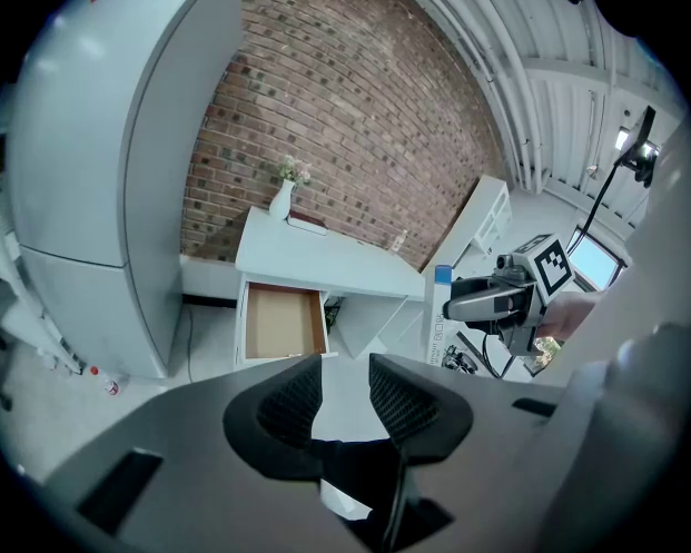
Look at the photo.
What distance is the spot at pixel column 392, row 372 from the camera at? Roughly 84 mm
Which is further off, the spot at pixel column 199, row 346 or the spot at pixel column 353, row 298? The spot at pixel column 353, row 298
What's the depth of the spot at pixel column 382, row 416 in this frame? Roughly 88 mm
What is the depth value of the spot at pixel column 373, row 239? Roughly 1432 mm
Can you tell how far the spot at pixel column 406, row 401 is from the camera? Roughly 71 mm
